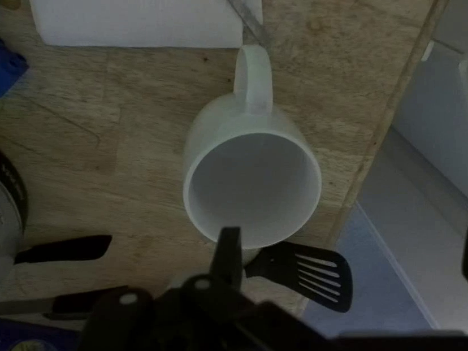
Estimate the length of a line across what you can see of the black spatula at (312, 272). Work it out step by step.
True size ~ 10.5 cm
Edges: (259, 252), (352, 288)
Size in the image = sqrt((352 - 259)**2 + (288 - 252)**2) = 100 px
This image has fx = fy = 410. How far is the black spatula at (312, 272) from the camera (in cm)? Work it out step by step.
Depth = focal length * true size / size in the image = 410 * 10.5 / 100 = 43.0 cm
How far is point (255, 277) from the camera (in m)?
0.468
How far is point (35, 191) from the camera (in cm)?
35.9
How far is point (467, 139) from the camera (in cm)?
57.1
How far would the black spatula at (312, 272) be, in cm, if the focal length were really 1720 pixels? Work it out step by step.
Depth = focal length * true size / size in the image = 1720 * 10.5 / 100 = 180.6 cm
